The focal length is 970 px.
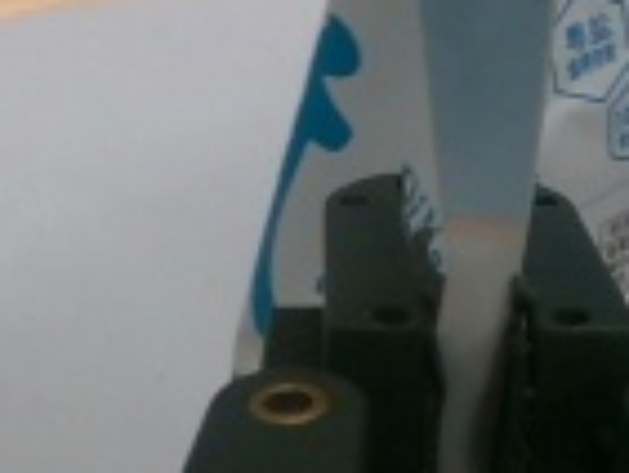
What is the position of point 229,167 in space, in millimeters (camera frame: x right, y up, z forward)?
(-25, 20, 293)

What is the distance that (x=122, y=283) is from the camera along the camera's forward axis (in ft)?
0.835

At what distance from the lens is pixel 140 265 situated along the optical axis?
0.853 feet

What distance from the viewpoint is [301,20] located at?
14.11 inches

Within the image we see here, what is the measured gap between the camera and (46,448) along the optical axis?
21.7cm

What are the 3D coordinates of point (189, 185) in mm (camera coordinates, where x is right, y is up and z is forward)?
(-36, 15, 285)

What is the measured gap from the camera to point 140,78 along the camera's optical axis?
0.319 metres

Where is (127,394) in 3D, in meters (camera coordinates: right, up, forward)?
(-0.044, -0.037, 0.230)

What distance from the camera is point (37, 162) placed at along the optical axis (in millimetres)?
283

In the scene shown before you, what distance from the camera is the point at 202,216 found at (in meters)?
0.277

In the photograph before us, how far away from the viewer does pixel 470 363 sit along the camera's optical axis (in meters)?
0.088

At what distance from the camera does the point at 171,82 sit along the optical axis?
319 mm
